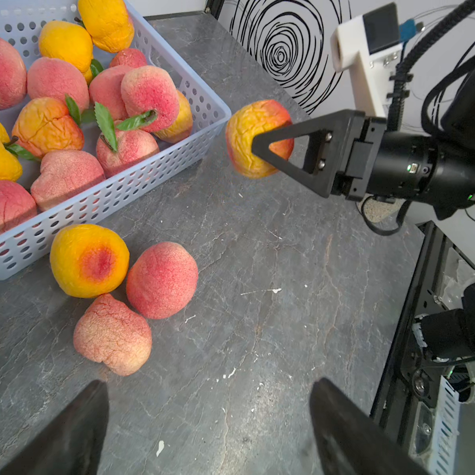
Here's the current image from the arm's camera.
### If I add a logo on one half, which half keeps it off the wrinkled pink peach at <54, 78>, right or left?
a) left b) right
b

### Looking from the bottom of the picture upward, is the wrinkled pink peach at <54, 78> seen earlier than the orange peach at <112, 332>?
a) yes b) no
b

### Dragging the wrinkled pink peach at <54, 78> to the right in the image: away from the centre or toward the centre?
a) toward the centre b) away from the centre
a

